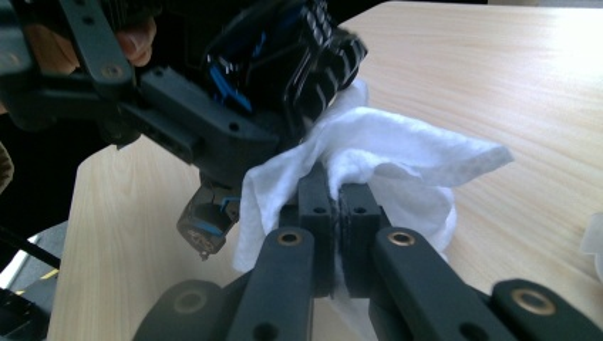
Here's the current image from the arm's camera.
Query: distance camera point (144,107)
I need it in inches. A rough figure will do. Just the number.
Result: 3
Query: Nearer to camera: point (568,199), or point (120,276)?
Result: point (568,199)
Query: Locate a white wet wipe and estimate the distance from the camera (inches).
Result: (398,152), 4 inches
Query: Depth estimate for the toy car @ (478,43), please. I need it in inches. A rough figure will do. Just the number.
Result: can't see any toy car
